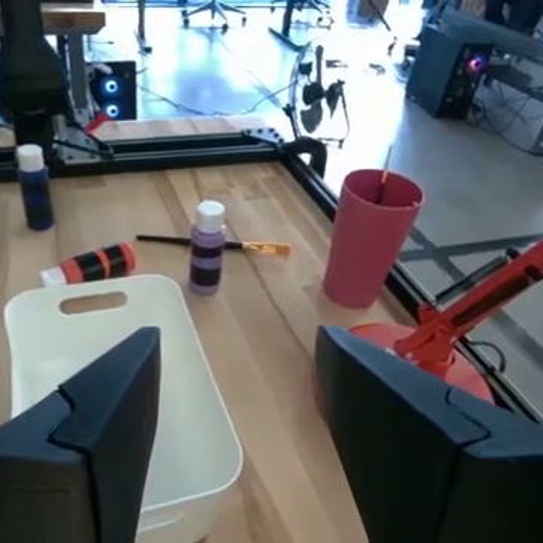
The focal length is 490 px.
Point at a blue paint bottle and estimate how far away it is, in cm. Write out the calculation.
Location: (32, 171)
Endpoints: (30, 146), (39, 230)
Size in the image = sqrt((39 - 30)**2 + (230 - 146)**2) = 84 px
Real size ~ 9.9 cm
Depth = focal length * real size / size in the image = 490 * 9.9 / 84 = 57.8 cm
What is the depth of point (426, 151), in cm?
290.4
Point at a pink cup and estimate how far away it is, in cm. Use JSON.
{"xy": [374, 223], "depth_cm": 45.0}
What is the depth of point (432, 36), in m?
3.21
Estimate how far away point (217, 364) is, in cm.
45.1
